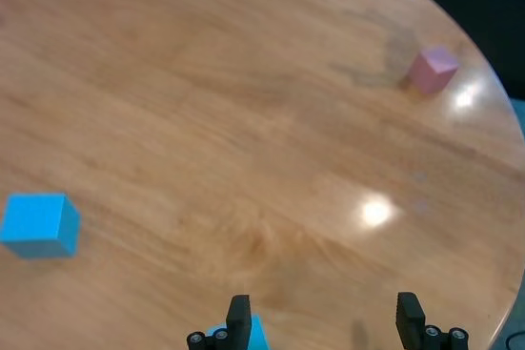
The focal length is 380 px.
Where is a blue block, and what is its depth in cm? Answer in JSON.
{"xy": [41, 226], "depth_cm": 21.4}
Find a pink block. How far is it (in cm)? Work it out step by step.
Location: (434, 66)
Edges: (418, 54), (447, 83)
Apparent span = √((447 − 418)² + (83 − 54)²) = 41 px
Physical span ≈ 4.0 cm
Distance from the camera = focal length × physical span ÷ apparent span = 380 × 4.0 ÷ 41 = 37.1 cm
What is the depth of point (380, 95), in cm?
35.8
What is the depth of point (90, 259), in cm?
23.9
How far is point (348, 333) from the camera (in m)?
0.25
